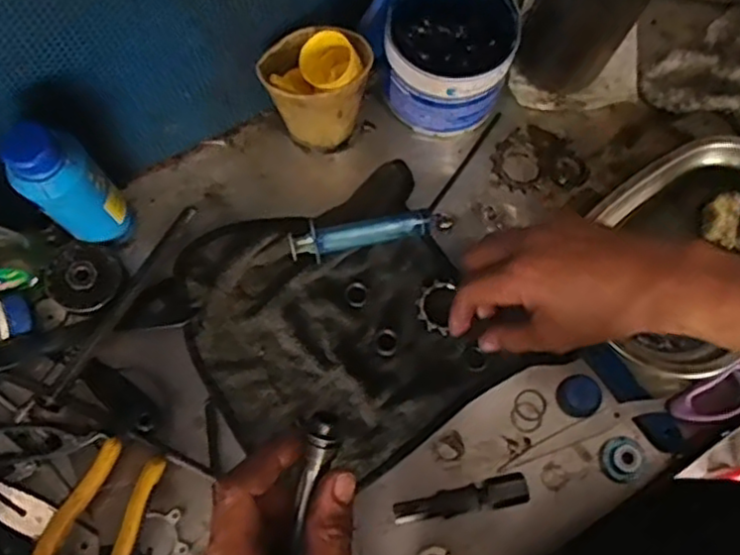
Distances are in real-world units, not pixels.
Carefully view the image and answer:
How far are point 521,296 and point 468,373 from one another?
111 millimetres

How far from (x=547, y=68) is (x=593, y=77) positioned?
0.043 metres

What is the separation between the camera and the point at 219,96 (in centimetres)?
53.8

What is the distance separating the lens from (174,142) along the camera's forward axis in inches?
21.88

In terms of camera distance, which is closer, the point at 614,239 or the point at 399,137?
the point at 614,239

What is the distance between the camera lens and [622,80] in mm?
588

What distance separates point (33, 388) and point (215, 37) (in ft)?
0.952

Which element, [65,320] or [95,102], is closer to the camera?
[95,102]

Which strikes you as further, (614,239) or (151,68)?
(151,68)

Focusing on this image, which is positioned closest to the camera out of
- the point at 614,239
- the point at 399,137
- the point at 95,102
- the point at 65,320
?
the point at 614,239

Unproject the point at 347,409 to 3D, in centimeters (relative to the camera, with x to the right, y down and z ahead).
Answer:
(-1.7, 9.9, 50.5)

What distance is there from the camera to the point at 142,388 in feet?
1.671

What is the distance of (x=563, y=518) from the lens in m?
0.485

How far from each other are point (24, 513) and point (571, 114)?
53.5 cm

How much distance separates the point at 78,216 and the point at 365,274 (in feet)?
0.706

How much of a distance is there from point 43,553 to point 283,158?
34.4cm

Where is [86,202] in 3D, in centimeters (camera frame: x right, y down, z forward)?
(-19.2, -5.1, 45.5)

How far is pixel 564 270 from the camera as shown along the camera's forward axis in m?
0.409

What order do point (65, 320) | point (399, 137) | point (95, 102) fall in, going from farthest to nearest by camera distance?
point (399, 137) > point (65, 320) > point (95, 102)

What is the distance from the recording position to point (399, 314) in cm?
52.4

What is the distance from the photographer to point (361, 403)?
506mm

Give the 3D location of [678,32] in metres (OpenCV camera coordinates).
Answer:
(0.286, -0.227, 0.623)

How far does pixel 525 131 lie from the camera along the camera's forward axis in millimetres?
584
